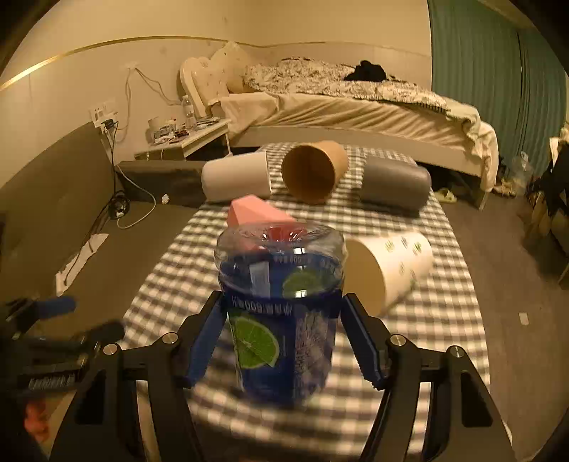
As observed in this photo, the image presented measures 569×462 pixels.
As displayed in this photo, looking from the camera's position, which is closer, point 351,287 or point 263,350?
point 263,350

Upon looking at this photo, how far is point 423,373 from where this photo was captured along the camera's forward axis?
0.198 feet

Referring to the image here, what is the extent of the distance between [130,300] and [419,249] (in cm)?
60.8

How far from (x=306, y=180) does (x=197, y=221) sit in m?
0.184

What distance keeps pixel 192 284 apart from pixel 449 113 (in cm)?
139.4

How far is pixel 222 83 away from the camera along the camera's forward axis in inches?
52.68

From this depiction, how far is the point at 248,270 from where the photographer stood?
0.096 meters

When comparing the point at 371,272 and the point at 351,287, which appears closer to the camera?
the point at 371,272

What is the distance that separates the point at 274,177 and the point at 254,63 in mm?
2232

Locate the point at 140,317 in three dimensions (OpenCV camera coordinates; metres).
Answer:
(-0.157, 0.086, 0.190)

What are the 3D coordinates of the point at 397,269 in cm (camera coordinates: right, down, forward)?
(8.5, 2.3, 15.0)

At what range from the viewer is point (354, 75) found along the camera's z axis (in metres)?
1.346

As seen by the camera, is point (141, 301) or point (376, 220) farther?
point (376, 220)

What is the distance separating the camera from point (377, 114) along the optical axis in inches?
39.74

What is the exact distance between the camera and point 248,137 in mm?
1296

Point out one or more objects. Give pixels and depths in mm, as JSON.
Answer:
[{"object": "pink cup", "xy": [259, 215], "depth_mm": 206}, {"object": "desk", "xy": [444, 320], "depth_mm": 164}, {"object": "white paper cup", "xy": [387, 270], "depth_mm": 145}, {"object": "blue cup", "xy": [282, 312], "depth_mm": 91}]

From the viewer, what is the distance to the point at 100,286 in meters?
0.474

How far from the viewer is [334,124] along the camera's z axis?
1.122m
